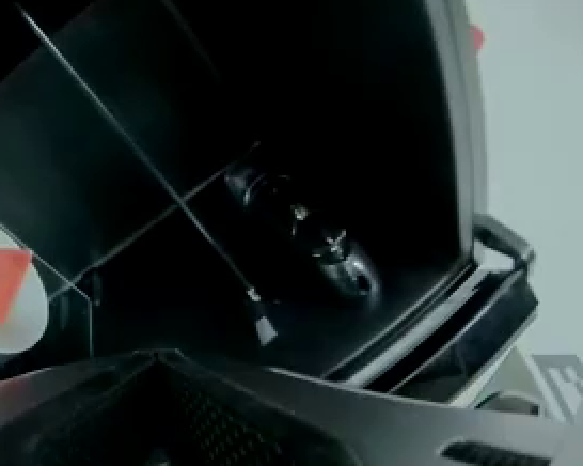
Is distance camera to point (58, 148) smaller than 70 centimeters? Yes
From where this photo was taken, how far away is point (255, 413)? 0.075 meters
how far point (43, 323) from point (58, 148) 0.224 meters
